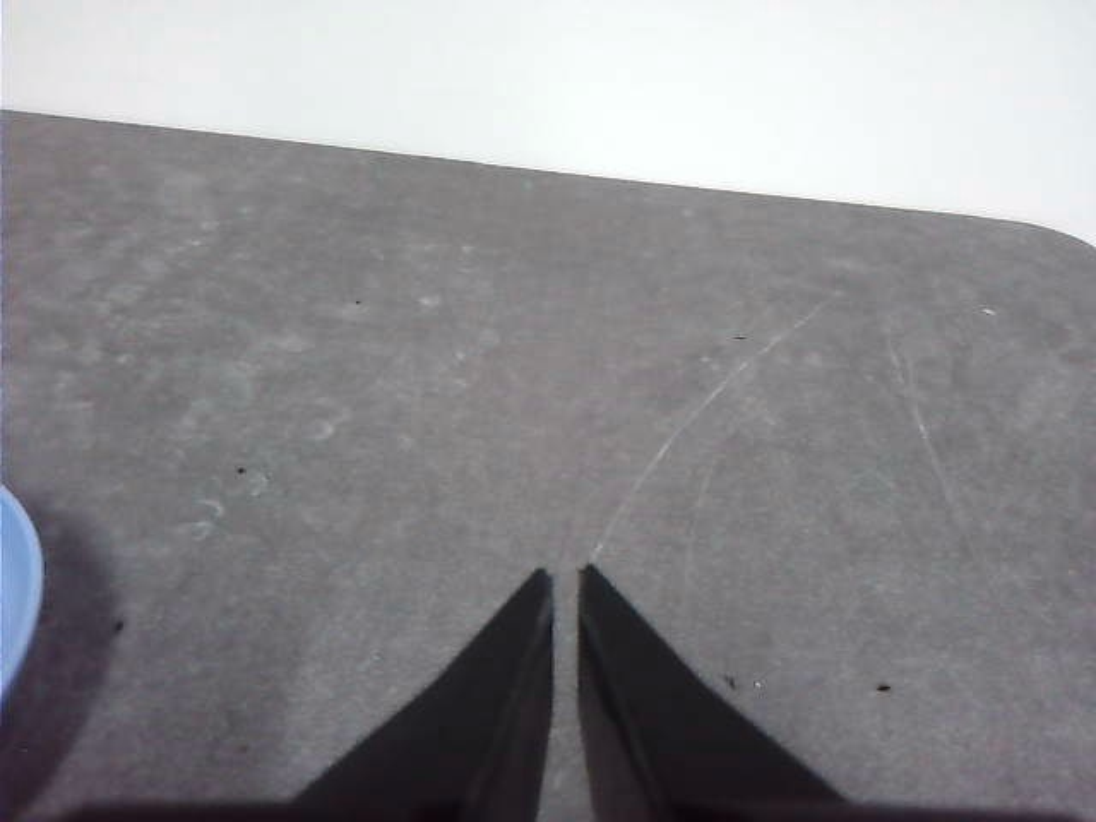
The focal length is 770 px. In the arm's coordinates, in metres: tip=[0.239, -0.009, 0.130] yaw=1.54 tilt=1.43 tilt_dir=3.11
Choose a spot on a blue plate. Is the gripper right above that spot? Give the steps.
Blue plate: pixel (16, 583)
Where the gripper would land: below the picture
Gap right in the picture ≈ -0.161 m
Gap up in the picture ≈ 0.083 m
Picture right, in the arm's axes = (cos(yaw), sin(yaw)) = (cos(1.54), sin(1.54)) = (0.031, 1.000)
Picture up, in the arm's axes = (-sin(yaw), cos(yaw)) = (-1.000, 0.031)
Move = gap right × picture right + gap up × picture up = -0.161 × (0.031, 1.000) + 0.083 × (-1.000, 0.031) = (-0.088, -0.158) m
Goal = tip + move = (0.239, -0.009) + (-0.088, -0.158) = (0.151, -0.167) m
Length of the move = √((-0.088)² + (-0.158)²) = 0.181 m
Lined up (within 0.02 m)? 0.181 ≥ 0.02, so no
